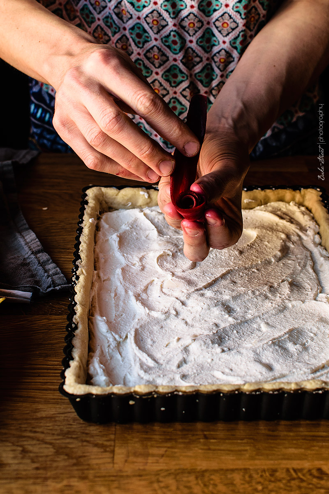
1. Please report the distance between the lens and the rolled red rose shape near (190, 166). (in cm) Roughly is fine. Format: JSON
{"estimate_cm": 71}
